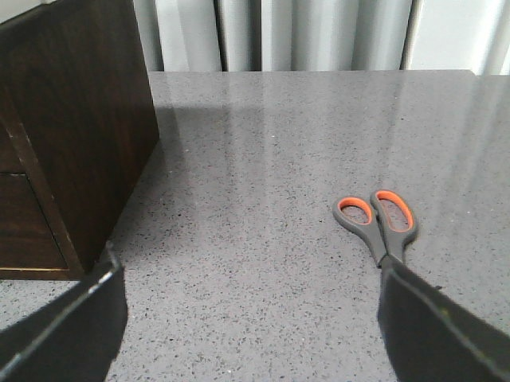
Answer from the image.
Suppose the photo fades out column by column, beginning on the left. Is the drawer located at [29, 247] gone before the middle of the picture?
yes

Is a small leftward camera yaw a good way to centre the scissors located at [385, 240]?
no

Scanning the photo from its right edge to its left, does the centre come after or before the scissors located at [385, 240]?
after

